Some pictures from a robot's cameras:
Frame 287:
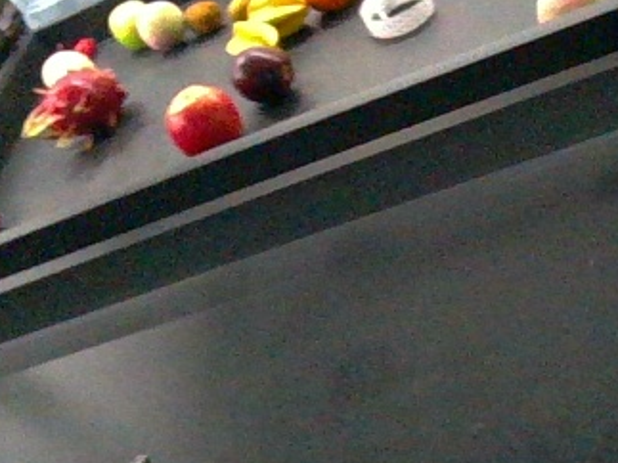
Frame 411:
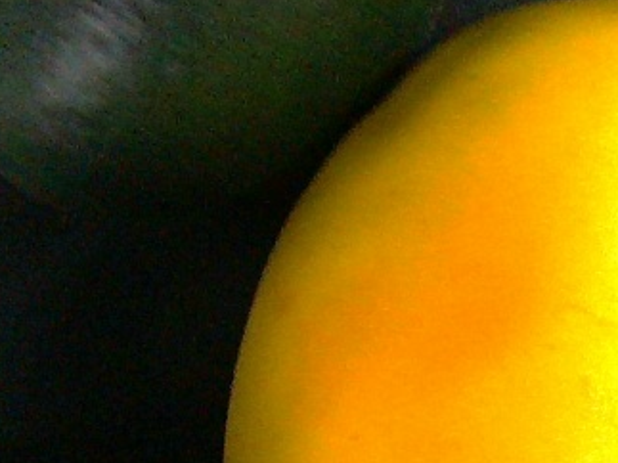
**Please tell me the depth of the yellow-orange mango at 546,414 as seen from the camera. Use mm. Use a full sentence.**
The range from the camera to the yellow-orange mango at 546,414 is 64mm.

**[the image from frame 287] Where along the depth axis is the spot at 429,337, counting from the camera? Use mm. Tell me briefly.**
The spot at 429,337 appears at a camera distance of 650mm.

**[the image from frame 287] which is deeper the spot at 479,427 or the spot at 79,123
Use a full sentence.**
Between the spot at 479,427 and the spot at 79,123, the greater distance from the camera belongs to the spot at 79,123.

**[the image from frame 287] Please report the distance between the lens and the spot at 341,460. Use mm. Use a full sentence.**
The estimated depth of the spot at 341,460 from the camera is 602mm.

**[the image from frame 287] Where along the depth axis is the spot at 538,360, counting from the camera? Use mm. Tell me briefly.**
The depth at the spot at 538,360 is 584mm.

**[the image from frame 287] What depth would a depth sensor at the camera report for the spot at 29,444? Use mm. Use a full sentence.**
The camera sees the spot at 29,444 at a depth of 787mm.

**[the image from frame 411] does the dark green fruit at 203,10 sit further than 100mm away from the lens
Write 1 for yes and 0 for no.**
0

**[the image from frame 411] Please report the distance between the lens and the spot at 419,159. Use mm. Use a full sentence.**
Relative to the camera, the spot at 419,159 sits at a depth of 74mm.

